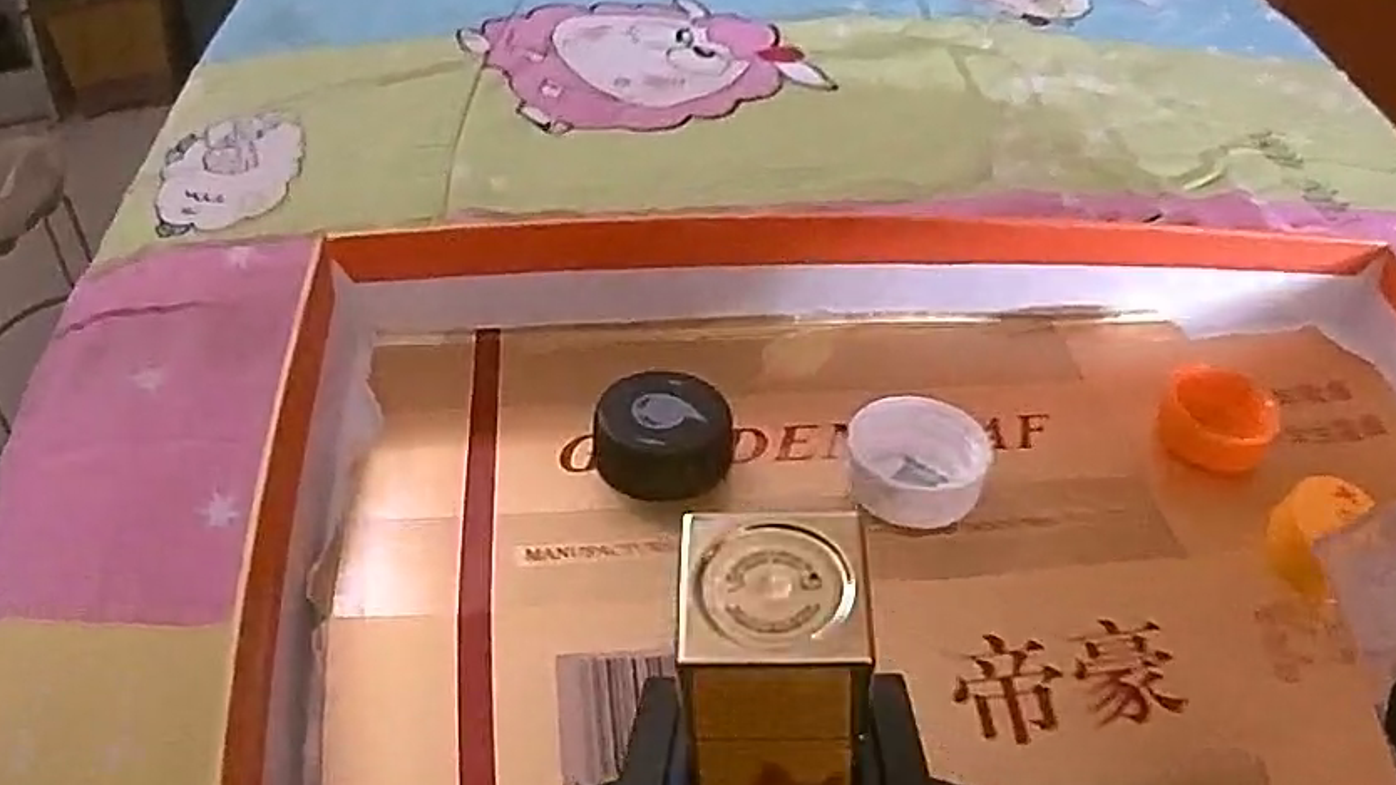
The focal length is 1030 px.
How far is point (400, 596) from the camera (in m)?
0.19
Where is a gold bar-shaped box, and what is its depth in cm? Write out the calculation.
Position in the image: (774, 598)
Opposite edges: (683, 697), (862, 697)
Apparent span = 862 - 683 = 179 px
Physical span ≈ 1.7 cm
Distance from the camera = focal length × physical span / apparent span = 1030 × 1.7 / 179 = 9.8 cm
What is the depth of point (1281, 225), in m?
0.33
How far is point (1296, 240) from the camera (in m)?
0.27
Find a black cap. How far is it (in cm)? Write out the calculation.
Position in the image: (663, 430)
Opposite edges: (593, 436), (732, 436)
Apparent span = 732 - 593 = 139 px
Physical span ≈ 2.9 cm
Distance from the camera = focal length × physical span / apparent span = 1030 × 2.9 / 139 = 21.5 cm
